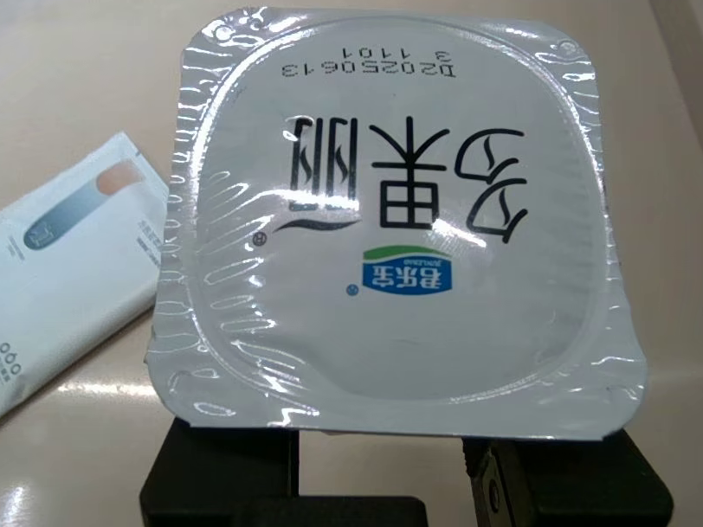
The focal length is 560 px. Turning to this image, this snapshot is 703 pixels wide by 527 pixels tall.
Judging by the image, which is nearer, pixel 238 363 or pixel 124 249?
pixel 238 363

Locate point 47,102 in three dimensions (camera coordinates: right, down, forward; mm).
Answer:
(-178, -94, 316)

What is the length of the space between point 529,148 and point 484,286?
24mm

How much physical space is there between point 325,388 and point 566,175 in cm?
4.9

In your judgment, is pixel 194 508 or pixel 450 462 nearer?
pixel 194 508

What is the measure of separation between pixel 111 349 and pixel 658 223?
0.829 feet

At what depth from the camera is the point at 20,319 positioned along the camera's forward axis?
0.791 ft

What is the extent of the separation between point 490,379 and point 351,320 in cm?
2.0

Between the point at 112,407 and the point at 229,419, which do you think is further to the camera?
the point at 112,407

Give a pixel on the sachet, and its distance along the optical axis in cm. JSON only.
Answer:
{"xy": [43, 318], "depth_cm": 24.1}

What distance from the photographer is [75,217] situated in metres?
0.267

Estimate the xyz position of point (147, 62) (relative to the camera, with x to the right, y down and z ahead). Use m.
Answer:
(-0.123, -0.121, 0.330)

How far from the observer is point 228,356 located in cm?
7.4

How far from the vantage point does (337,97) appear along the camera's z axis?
0.087 meters

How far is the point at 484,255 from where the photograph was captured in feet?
0.262

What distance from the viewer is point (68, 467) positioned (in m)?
0.215

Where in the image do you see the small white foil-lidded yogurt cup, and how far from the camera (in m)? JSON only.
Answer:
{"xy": [390, 223], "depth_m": 0.080}

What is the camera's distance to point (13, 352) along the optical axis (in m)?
0.233

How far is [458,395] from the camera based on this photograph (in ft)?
0.242
